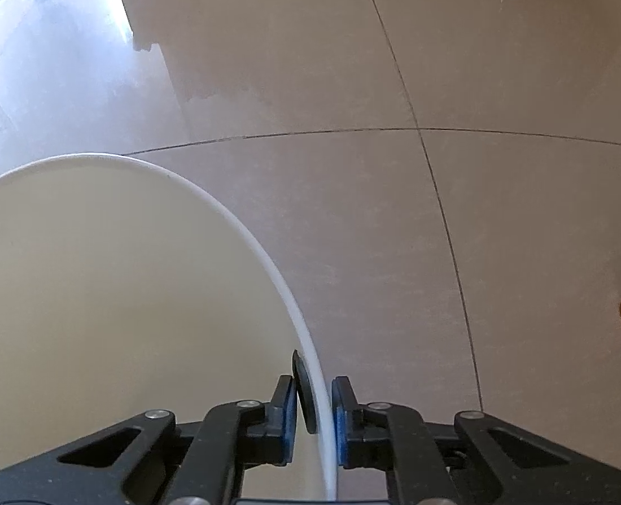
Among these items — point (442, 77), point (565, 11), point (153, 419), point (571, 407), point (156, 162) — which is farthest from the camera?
point (565, 11)

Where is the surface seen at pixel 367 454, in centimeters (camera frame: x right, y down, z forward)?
(1.4, 4.7, 9.1)

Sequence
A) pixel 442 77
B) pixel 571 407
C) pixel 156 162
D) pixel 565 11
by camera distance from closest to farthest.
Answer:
pixel 571 407, pixel 156 162, pixel 442 77, pixel 565 11

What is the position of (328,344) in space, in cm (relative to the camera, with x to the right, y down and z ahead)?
(1.8, 8.8, 39.7)

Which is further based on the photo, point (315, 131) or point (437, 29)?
point (437, 29)

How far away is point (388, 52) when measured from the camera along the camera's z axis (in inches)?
23.21

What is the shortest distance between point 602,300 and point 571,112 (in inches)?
12.44

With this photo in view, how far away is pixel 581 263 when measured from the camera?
43.6 cm

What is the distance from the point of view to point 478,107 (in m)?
0.539

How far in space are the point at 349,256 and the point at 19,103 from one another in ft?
2.057

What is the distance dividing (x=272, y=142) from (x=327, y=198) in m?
0.106

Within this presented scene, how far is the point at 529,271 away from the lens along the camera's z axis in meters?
0.431

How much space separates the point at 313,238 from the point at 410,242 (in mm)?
105

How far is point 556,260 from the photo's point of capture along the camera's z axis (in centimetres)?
43.7

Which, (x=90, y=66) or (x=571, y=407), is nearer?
(x=571, y=407)

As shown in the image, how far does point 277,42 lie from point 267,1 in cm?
14.0

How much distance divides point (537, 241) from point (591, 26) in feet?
2.167

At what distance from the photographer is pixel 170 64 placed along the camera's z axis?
1.930 ft

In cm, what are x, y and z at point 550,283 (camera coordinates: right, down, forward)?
(27.2, 3.0, 42.4)

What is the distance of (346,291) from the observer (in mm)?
421

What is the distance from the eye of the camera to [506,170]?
1.611 ft

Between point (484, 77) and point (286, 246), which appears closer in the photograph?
point (286, 246)

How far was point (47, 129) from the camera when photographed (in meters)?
0.541
